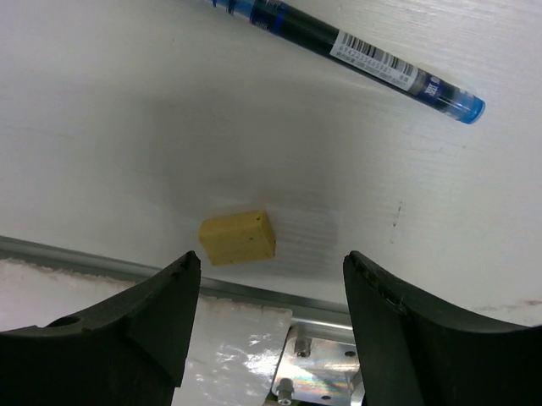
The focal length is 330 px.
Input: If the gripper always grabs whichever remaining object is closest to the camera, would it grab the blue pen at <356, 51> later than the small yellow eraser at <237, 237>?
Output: no
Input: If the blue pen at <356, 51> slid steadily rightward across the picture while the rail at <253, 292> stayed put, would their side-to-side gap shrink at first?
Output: no
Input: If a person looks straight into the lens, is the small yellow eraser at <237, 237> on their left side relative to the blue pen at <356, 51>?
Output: no
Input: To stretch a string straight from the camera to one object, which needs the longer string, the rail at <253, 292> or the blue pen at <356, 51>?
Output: the rail
